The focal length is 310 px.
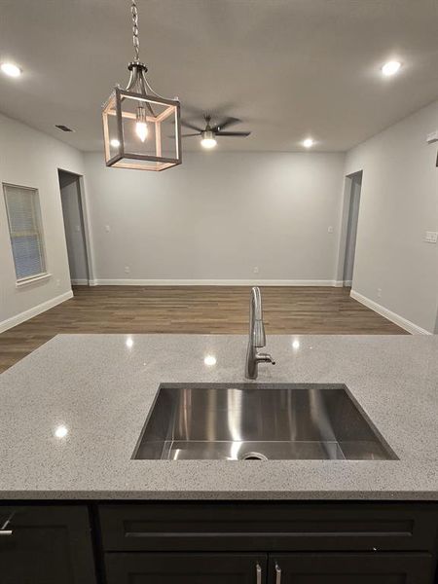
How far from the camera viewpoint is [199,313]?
15.4ft

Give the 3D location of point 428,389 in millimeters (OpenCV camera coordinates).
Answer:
(700, 326, 1043)

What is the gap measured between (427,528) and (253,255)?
5.96 m

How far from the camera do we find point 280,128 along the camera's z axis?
4.52 metres

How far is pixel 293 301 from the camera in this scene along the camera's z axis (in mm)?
5410

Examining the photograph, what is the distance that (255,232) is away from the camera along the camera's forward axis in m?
6.41

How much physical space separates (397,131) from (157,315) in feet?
13.6

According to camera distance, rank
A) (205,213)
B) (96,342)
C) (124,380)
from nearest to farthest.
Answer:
(124,380), (96,342), (205,213)

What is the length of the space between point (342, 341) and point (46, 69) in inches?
129

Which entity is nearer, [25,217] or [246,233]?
[25,217]

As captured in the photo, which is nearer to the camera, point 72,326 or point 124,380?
point 124,380

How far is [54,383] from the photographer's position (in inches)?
42.9

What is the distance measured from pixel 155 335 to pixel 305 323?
3.10 meters

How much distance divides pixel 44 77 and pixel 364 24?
2704 mm

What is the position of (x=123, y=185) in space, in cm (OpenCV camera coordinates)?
(-191, -213, 624)

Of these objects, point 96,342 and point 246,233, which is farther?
point 246,233

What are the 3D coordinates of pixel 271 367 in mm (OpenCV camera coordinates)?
(201, 291, 1207)

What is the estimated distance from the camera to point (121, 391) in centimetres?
103

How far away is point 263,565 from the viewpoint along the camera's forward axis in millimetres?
717

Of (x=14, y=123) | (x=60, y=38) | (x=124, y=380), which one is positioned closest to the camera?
(x=124, y=380)

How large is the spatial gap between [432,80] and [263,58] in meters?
1.70

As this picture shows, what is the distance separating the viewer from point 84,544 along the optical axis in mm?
718

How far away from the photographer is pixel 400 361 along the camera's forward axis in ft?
4.10
